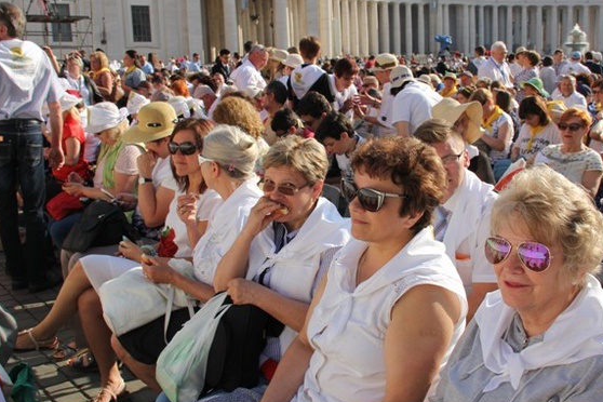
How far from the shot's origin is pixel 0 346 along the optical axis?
3898 mm

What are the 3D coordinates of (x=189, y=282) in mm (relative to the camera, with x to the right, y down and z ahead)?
(-626, 458, 3636)

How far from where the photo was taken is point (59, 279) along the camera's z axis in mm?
6428

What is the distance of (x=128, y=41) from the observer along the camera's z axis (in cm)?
3505

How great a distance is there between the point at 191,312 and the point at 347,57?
6.39 metres

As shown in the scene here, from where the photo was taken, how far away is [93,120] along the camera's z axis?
6.18 m

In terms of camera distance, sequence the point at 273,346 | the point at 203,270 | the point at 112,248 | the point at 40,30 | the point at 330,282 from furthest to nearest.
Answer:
the point at 40,30 → the point at 112,248 → the point at 203,270 → the point at 273,346 → the point at 330,282

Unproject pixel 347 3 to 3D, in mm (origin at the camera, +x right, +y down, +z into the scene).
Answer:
(3829, -16345, 53815)

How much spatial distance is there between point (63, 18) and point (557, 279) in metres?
18.8

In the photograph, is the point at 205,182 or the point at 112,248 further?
the point at 112,248

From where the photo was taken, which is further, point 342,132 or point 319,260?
point 342,132

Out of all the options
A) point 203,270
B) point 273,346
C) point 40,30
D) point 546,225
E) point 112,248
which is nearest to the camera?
point 546,225

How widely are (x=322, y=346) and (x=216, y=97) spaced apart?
27.4 ft

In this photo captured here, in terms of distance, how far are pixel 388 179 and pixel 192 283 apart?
1.63m

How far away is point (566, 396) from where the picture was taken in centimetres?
176

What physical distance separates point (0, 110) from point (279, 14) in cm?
3421

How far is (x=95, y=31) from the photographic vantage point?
1328 inches

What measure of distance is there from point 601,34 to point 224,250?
266 ft

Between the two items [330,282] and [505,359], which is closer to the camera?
[505,359]

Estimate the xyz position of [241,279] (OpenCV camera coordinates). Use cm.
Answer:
(-29, 38, 312)

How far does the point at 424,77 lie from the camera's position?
31.5ft

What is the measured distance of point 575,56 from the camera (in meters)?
15.2

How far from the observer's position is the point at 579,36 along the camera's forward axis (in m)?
22.5
